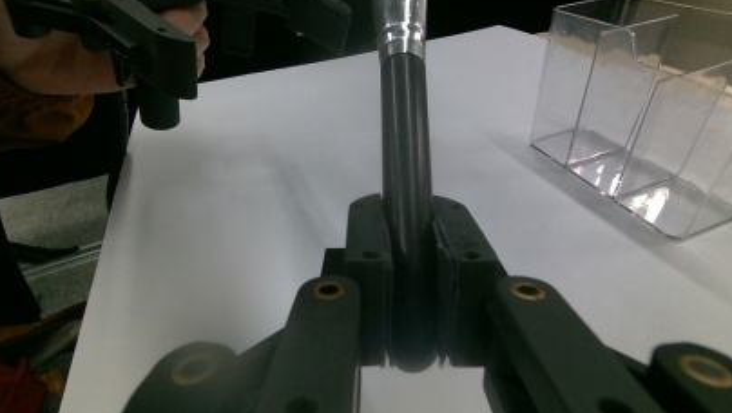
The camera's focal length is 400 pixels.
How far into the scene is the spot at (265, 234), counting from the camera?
I'd say 254 millimeters.

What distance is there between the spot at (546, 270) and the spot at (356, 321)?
Around 181 millimeters.

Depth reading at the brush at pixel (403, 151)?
Estimated at 86 millimeters.

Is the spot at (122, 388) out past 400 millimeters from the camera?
No.

